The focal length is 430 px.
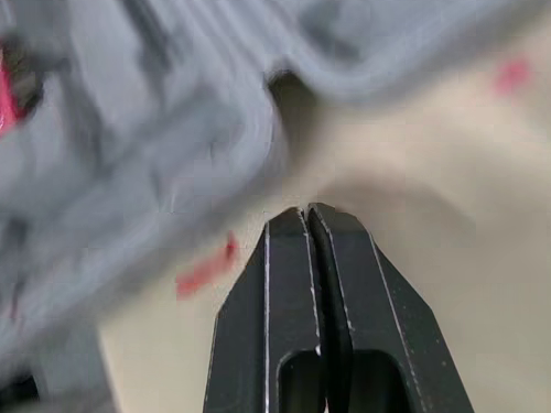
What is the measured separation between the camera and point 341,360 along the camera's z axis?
0.061m

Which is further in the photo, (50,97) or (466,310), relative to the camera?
(50,97)

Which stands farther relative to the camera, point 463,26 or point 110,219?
point 110,219

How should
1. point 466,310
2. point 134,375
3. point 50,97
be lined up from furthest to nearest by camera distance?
point 50,97 > point 134,375 > point 466,310

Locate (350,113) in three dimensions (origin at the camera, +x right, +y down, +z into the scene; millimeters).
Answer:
(18, -23, 105)

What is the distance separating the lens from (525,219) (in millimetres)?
88

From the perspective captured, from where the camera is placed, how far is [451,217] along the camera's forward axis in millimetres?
92

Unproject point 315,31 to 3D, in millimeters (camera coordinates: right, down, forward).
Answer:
(10, -44, 106)

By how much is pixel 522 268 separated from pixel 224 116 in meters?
0.079

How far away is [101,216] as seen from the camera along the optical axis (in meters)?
0.119

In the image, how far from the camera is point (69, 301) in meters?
0.098

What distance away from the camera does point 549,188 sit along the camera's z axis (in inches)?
3.46

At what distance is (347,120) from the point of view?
0.105 metres

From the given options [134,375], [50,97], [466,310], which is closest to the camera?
[466,310]

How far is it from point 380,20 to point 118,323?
102mm

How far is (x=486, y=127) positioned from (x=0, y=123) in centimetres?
13.9

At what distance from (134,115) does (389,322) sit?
0.088 m

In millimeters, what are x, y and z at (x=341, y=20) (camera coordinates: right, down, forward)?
(16, -47, 107)

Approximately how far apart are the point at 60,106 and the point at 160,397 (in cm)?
8.8

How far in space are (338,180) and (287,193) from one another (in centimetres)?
1.3

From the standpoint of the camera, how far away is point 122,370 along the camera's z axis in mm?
106

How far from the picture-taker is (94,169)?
124 millimetres

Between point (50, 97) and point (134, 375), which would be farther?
point (50, 97)
